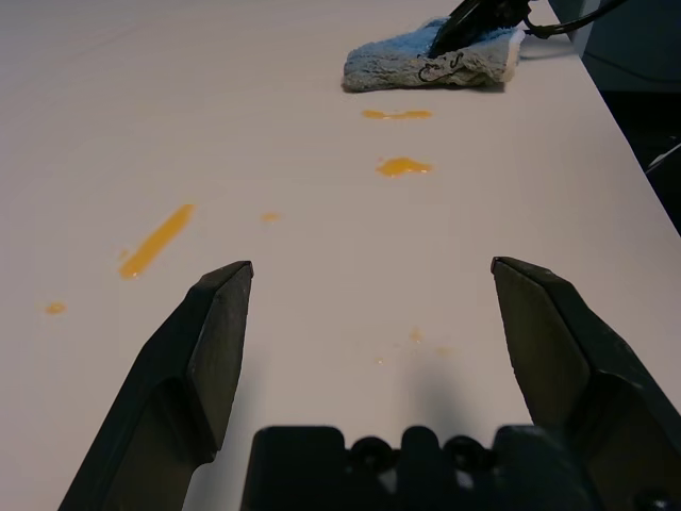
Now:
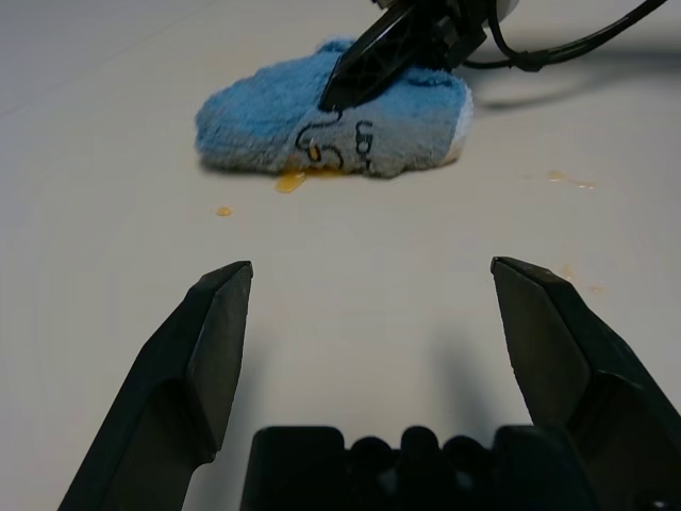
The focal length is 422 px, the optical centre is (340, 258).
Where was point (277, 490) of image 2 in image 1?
on the gripper
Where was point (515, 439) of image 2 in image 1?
on the gripper
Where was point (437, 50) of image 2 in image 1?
moved
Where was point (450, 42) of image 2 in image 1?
moved
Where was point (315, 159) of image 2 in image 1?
moved
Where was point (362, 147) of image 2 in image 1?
moved
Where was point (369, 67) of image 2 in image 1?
moved
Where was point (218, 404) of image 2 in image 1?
on the gripper
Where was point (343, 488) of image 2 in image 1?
on the gripper
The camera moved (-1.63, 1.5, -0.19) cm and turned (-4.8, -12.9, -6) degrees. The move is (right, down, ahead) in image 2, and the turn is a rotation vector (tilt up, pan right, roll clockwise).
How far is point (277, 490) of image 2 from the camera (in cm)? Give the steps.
Same point in image 1: it moves with the camera, so can't triangulate
Depth by eye ≈ 6.0 cm
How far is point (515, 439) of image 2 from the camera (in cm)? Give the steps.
Same point in image 1: it moves with the camera, so can't triangulate
Depth by eye ≈ 6.6 cm
